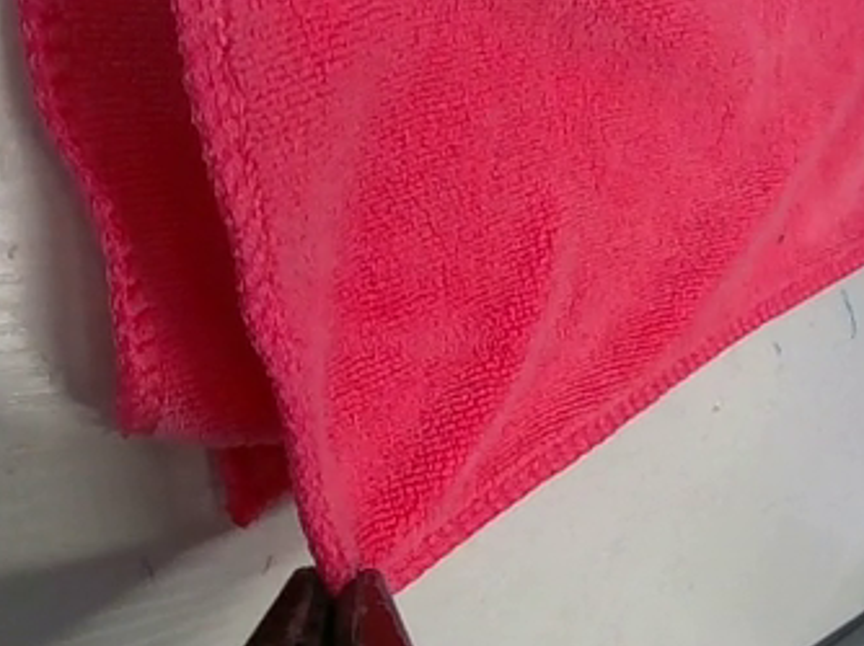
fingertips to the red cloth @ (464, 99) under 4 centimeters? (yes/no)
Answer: no
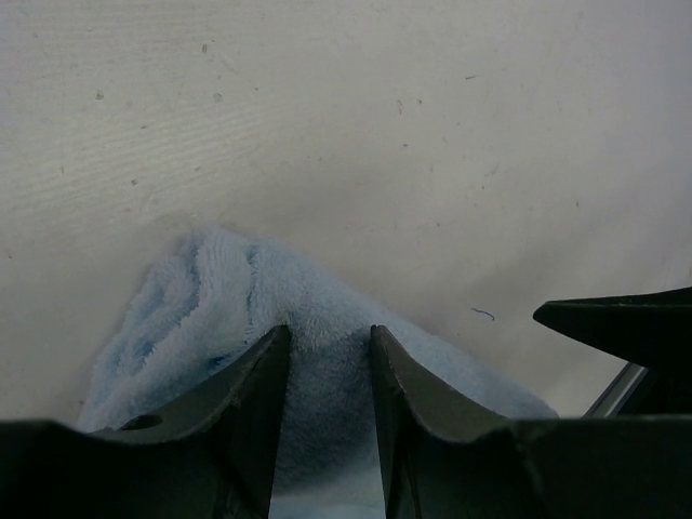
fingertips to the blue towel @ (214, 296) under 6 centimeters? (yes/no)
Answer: yes
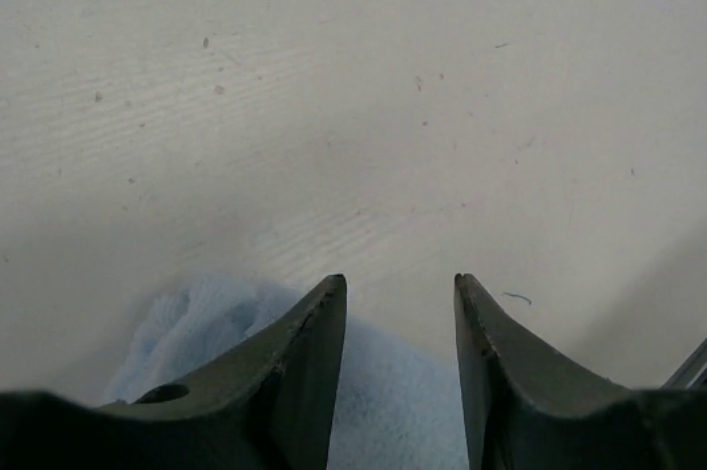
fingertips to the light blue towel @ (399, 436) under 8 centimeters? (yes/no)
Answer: no
